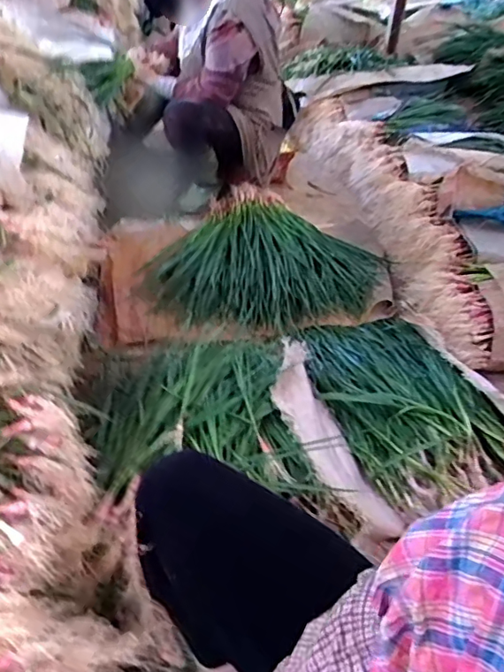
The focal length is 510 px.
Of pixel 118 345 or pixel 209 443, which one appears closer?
pixel 209 443

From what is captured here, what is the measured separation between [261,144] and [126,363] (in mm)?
944

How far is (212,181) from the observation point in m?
1.769

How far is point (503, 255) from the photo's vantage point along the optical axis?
4.368 feet

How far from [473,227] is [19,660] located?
1.347 metres

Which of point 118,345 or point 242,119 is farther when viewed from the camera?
point 242,119

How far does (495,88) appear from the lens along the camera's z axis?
6.864 ft

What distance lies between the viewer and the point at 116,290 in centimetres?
138.6

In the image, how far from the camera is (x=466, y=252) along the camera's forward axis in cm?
135.5

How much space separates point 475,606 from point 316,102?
87.07 inches

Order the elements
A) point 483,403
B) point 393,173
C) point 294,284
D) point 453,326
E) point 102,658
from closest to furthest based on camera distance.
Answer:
point 102,658
point 483,403
point 453,326
point 294,284
point 393,173

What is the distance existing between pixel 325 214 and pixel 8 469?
54.42 inches

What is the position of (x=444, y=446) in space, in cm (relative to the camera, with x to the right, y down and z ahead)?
(36.6, 21.1, 97.9)

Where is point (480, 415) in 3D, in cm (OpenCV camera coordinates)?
(45.7, 15.8, 102.8)

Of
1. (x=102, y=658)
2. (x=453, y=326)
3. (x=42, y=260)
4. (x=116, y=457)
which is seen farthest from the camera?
(x=453, y=326)

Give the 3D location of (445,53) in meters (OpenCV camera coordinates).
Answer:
(0.897, -1.312, 2.389)

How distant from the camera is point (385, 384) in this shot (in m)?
1.090

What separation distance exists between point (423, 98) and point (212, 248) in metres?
1.223

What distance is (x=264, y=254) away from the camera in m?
1.440

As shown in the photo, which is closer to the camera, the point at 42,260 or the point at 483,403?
the point at 42,260

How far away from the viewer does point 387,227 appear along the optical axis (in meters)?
1.666

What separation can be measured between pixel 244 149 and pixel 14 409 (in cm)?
128.8

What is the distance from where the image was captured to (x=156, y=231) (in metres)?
1.691
